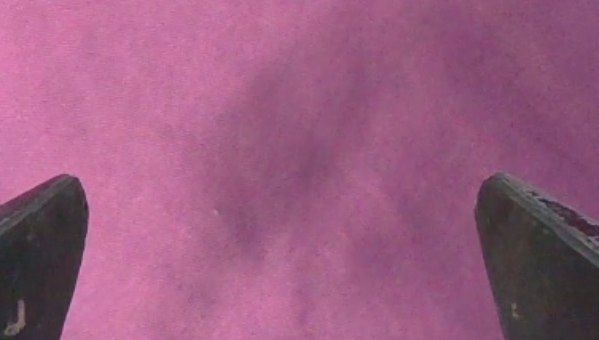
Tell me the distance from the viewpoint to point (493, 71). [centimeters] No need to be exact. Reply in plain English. The depth of point (493, 71) is 21 cm.
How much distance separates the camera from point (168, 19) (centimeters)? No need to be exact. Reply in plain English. Seen from the camera, point (168, 19) lies at a depth of 23 cm.
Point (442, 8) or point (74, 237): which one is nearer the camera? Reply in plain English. From the camera's viewpoint, the closer of point (442, 8) and point (74, 237) is point (74, 237).
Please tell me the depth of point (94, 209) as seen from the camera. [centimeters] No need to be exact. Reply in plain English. The distance from the camera to point (94, 209) comes out to 23 cm.
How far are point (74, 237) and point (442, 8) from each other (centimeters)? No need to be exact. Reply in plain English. Point (74, 237) and point (442, 8) sit about 13 cm from each other.
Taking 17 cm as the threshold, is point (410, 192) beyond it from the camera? yes
